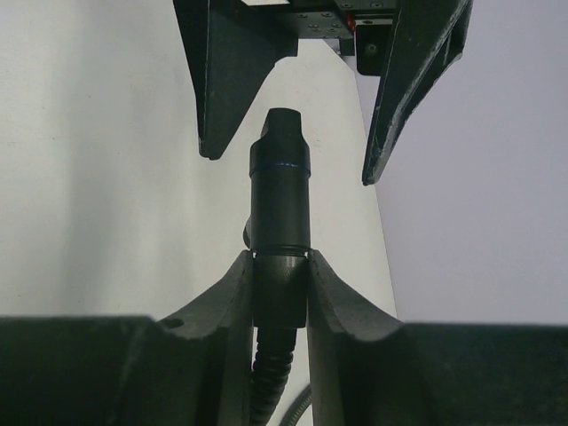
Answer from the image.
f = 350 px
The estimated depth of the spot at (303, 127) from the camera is 0.563 m.
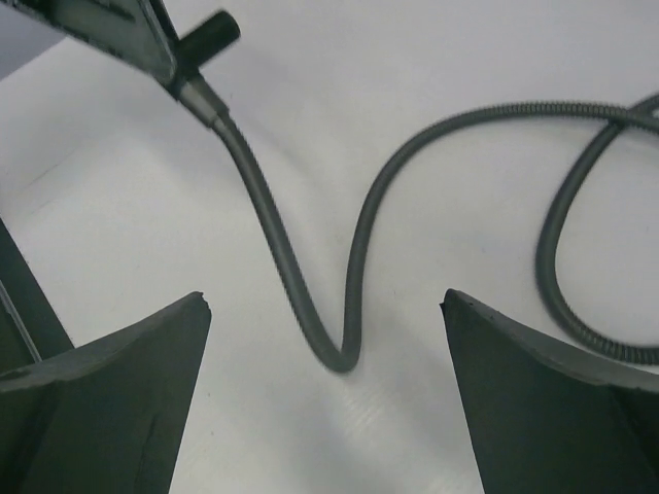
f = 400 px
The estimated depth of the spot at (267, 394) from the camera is 0.302 m.
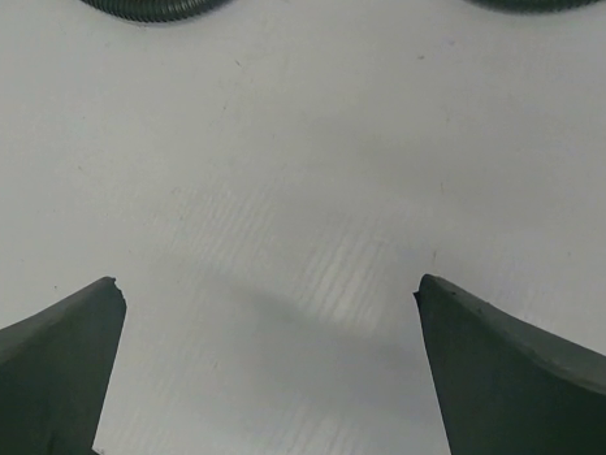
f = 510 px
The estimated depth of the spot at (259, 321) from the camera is 0.252 m.
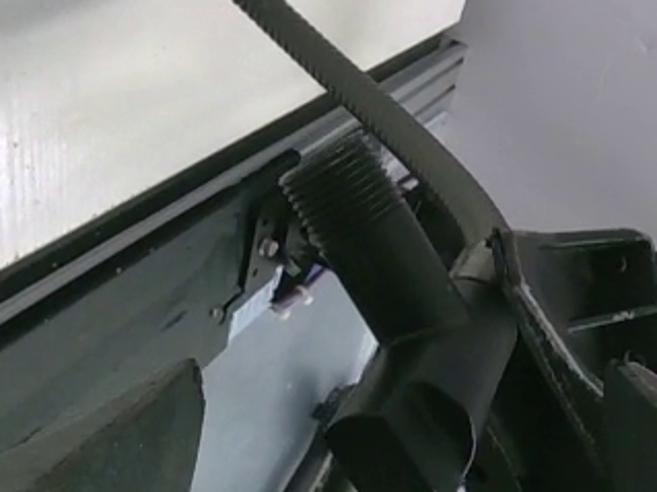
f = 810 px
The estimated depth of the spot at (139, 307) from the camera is 0.439 m.
